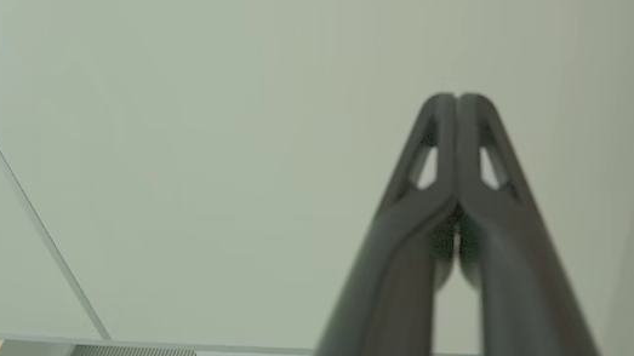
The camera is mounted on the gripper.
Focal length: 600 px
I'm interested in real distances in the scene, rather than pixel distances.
Tell me the distance between the point at <236, 187> and the point at <616, 64>. 62.8 cm
depth from camera for the point at <140, 308> 137.1 cm
How far does the point at <165, 158> lie from the point of view of this shot? 102.7 cm
does the camera sit more than 74 cm from the point at <236, 187> yep
Which has more distance from the camera: the point at <315, 41> or the point at <281, 231>? the point at <281, 231>
If you measured straight from the point at <281, 231> to the point at <526, 12> with a ruler, what would you get? 59.7 cm
Checking: how far is the point at <526, 12> from my camera right now? 69.2 cm
How distant is the point at <165, 158> from the point at <315, 41>? 35.3 cm
